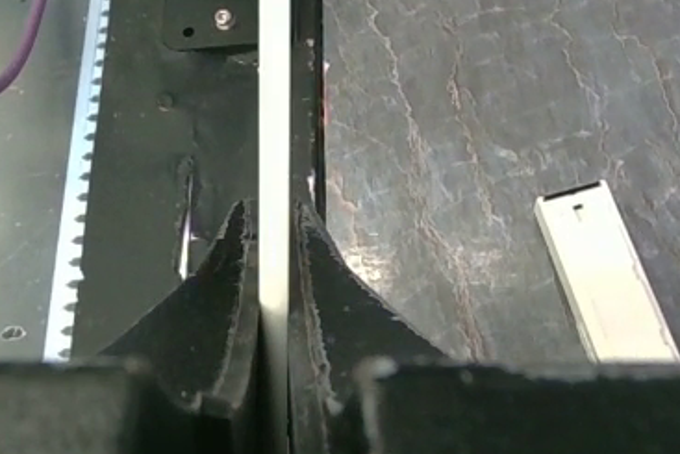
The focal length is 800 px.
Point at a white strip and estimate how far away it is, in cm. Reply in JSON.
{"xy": [617, 312], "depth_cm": 31.1}
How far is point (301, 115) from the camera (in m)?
0.399
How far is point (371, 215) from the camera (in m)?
0.371
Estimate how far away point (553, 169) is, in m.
0.364
